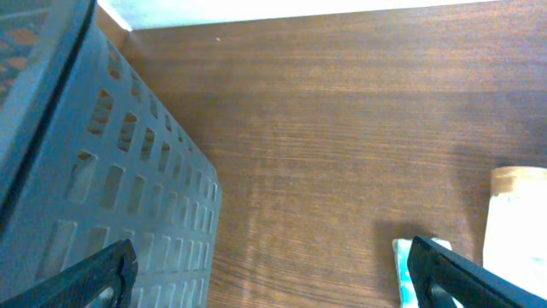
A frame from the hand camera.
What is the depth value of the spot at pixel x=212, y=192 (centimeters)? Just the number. 33.5
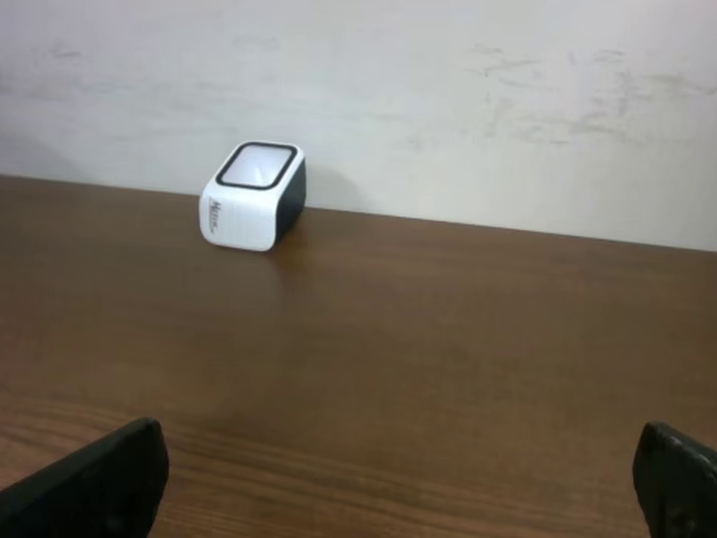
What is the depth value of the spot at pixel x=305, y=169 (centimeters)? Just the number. 64.2
